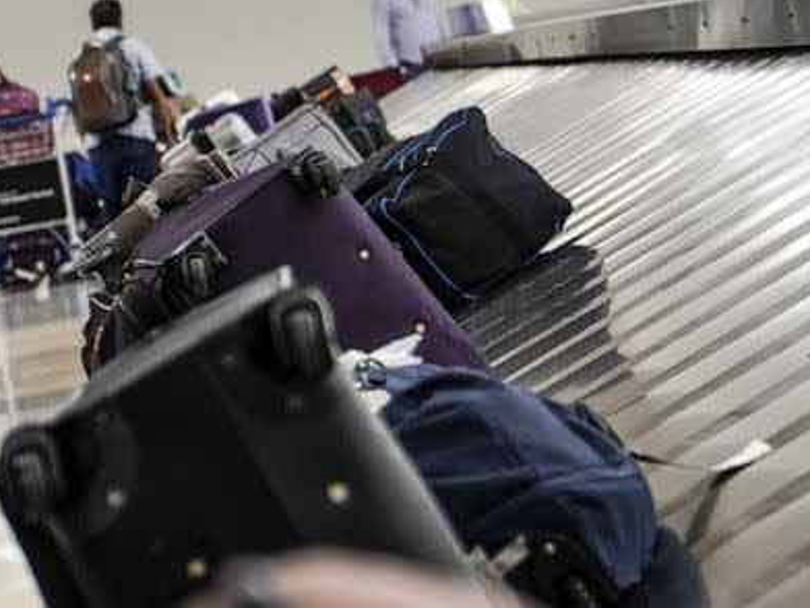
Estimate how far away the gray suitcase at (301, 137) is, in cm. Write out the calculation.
Endpoints: (231, 163), (363, 157)
True span ≈ 38.4 cm
Span in the image = √((363 − 231)² + (163 − 157)²) = 132 px
Focal length ≈ 1790 px
Distance = focal length × true span / span in the image = 1790 × 38.4 / 132 = 520.7 cm
